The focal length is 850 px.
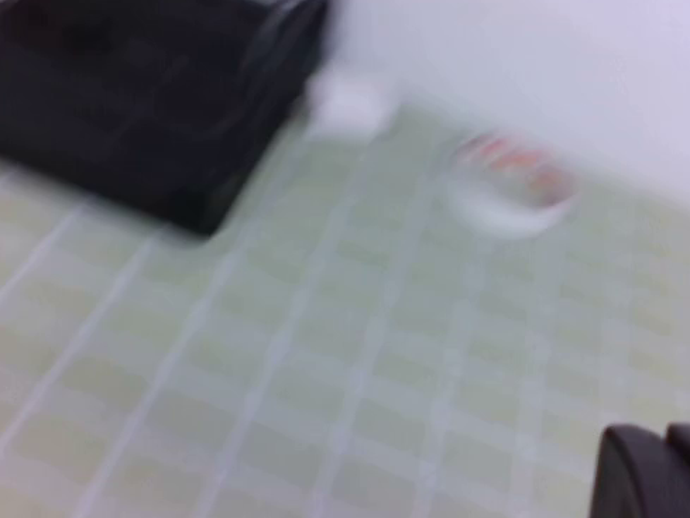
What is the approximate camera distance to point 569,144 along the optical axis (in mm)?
733

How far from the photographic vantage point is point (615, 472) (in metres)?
0.109

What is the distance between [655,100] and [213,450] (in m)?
0.470

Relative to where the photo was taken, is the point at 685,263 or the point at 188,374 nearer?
the point at 188,374

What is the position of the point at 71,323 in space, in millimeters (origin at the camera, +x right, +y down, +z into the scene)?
(-144, 34, 448)

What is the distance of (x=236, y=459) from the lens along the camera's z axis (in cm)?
41.7

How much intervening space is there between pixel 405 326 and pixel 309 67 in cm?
24.1

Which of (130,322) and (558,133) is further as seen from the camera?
(558,133)

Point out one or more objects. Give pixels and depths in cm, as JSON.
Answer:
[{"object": "rack", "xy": [82, 85], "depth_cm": 53.7}]

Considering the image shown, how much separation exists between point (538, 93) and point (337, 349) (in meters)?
0.337

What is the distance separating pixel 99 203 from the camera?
1.697ft

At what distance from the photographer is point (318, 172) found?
1.975 feet

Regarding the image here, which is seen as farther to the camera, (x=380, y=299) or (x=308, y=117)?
(x=308, y=117)

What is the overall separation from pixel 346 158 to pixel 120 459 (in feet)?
0.980

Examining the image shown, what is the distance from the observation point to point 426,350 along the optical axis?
0.506m

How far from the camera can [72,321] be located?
1.474 feet

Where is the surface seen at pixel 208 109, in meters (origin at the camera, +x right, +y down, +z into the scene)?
(-0.090, -0.099, 0.561)

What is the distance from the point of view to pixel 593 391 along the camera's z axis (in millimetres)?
521
